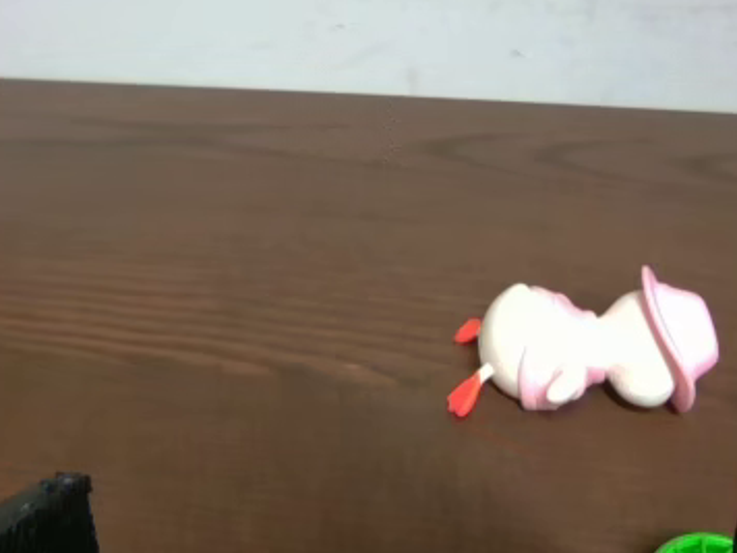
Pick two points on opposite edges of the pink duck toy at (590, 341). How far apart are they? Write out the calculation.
True span ≈ 10.4 cm
Opposite edges: (479, 344), (715, 338)
Apparent span = sqrt((715 - 479)^2 + (344 - 338)^2) = 236 px
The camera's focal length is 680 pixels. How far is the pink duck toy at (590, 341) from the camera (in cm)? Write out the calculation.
Distance from the camera = focal length * true span / apparent span = 680 * 10.4 / 236 = 30.0 cm
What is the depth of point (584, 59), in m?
0.557
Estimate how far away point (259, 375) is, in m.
0.330
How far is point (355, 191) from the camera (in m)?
0.471
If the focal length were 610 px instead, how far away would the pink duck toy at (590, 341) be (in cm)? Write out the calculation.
Distance from the camera = focal length * true span / apparent span = 610 * 10.4 / 236 = 26.9 cm
